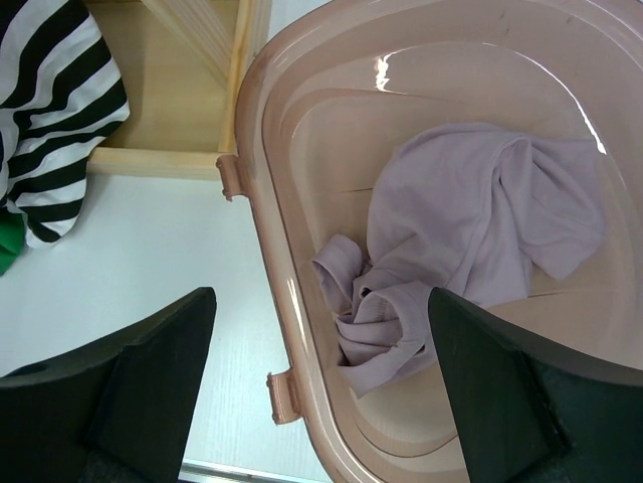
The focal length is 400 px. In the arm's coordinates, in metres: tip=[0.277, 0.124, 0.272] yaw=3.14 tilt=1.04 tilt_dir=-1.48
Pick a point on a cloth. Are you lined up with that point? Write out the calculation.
Cloth: at (476, 201)
Where the gripper would land if lowered vertically: (361, 304)
Gap right in the image ≈ 0.099 m
Gap up in the image ≈ 0.083 m
Image right, in the arm's axes = (cos(yaw), sin(yaw)) = (cos(3.14), sin(3.14)) = (-1.000, 0.002)
Image up, in the arm's axes = (-sin(yaw), cos(yaw)) = (-0.002, -1.000)
Move = gap right · image right + gap up · image up = 0.099 · (-1.000, 0.002) + 0.083 · (-0.002, -1.000) = (-0.099, -0.083) m
Target = tip + move = (0.277, 0.124) + (-0.099, -0.083) = (0.178, 0.041) m
Distance to move = √((-0.099)² + (-0.083)²) = 0.129 m
Lined up (within 0.02 m)? 0.129 ≥ 0.02, so no
